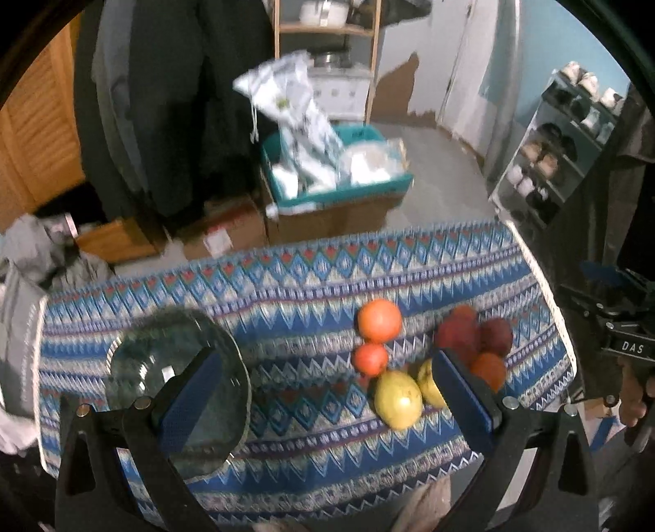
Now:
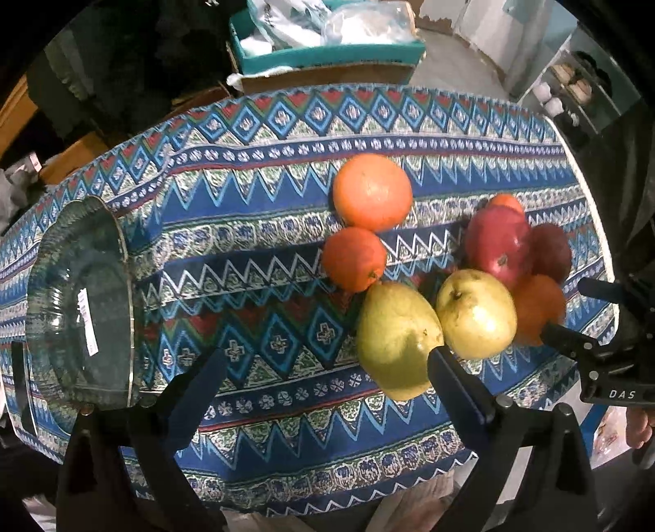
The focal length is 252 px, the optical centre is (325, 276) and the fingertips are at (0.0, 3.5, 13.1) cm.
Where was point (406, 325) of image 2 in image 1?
[401, 391]
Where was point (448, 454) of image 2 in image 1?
[435, 466]
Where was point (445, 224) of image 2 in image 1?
[423, 331]
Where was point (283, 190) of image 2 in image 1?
[327, 318]
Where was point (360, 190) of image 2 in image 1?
[373, 321]
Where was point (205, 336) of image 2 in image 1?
[289, 403]
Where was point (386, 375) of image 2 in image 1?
[392, 421]
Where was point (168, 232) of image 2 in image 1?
[262, 343]
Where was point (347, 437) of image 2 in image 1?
[371, 458]
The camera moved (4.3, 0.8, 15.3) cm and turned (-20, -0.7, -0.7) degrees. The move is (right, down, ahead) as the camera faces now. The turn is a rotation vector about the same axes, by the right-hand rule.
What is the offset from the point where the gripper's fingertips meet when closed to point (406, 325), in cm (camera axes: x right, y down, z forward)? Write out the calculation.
Same point in image 1: (401, 391)
Lens distortion: too large to triangulate
Depth by eye: about 13.7 cm
Right of the camera: about 4.6 cm
Down from the camera: about 2.8 cm
Offset = (right, down, depth) - fingertips = (4.6, 2.8, 13.7) - (0.0, 3.5, 13.1) = (4.6, -0.7, 0.6) cm
Would closing now pinch that exact spot? maybe
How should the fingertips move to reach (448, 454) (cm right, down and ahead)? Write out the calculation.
Same point in image 1: (435, 466)
Lens distortion: too large to triangulate
Depth by eye: about 14.9 cm
Right of the camera: about 10.1 cm
Down from the camera: about 14.7 cm
Offset = (right, down, depth) - fingertips = (10.1, 14.7, 14.9) - (0.0, 3.5, 13.1) = (10.1, 11.2, 1.8) cm
Would closing now pinch that exact spot? no
